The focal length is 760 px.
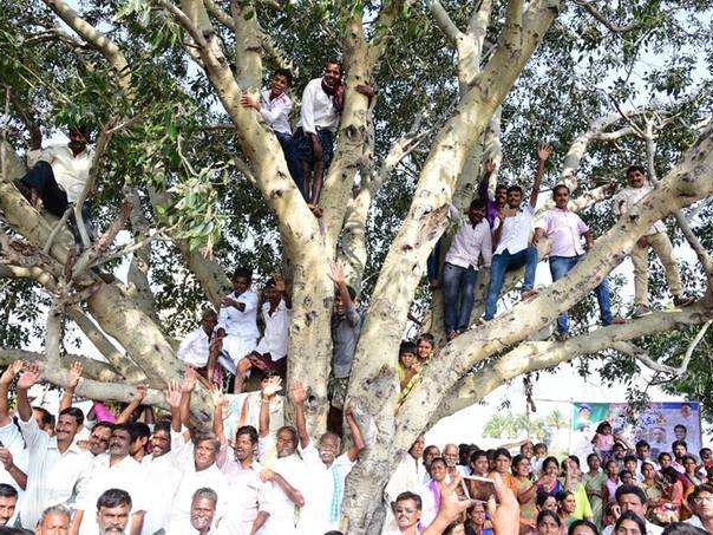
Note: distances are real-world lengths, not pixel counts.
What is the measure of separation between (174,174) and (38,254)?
232cm

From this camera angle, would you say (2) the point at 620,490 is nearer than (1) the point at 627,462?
Yes

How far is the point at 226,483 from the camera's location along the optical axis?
17.8ft

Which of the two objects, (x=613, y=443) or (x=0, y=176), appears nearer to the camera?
(x=0, y=176)

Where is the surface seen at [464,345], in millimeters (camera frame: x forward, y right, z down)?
(6044, 854, 616)

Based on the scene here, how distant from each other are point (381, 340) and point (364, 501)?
3.87ft

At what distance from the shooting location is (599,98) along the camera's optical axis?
9817 millimetres

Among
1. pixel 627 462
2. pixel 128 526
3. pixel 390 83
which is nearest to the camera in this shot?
pixel 128 526

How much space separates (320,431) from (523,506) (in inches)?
85.8

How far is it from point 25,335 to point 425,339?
223 inches

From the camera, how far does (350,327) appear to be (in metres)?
6.51

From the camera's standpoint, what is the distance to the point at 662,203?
576cm

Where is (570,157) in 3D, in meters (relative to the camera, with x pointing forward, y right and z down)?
(8.53, 2.39, -1.23)

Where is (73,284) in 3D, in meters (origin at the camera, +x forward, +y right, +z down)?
(5.68, -2.10, 0.12)

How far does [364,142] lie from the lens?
275 inches

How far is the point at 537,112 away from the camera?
10.4 metres

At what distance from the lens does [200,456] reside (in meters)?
5.42

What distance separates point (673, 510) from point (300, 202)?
4.33m

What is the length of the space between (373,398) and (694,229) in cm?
600

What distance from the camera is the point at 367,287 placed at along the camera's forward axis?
34.3 ft

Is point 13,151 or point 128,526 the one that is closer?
point 128,526

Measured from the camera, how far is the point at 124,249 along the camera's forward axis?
521cm

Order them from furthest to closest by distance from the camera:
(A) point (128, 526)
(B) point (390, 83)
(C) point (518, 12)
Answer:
(B) point (390, 83), (C) point (518, 12), (A) point (128, 526)
